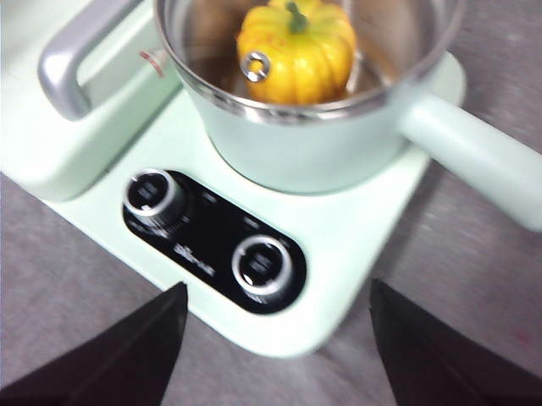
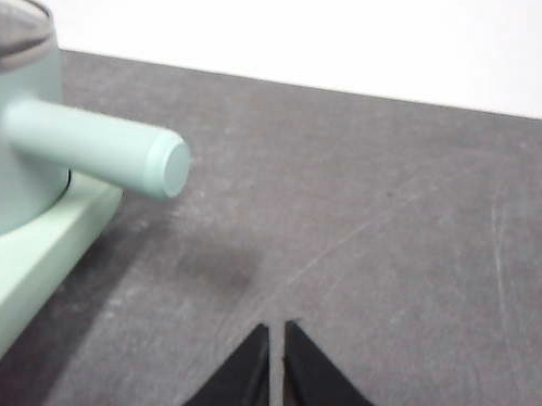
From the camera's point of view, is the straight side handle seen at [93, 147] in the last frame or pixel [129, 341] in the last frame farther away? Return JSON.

{"result": "pixel [129, 341] in the last frame"}

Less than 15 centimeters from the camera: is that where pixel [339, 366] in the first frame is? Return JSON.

{"result": false}

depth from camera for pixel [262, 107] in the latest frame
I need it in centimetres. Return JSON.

{"result_cm": 61.6}

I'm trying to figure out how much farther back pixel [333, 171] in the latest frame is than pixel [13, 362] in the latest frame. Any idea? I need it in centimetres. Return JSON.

{"result_cm": 23.3}

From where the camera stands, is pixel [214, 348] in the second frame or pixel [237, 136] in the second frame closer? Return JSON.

{"result": "pixel [214, 348] in the second frame"}

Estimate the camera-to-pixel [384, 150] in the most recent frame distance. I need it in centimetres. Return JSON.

{"result_cm": 54.1}

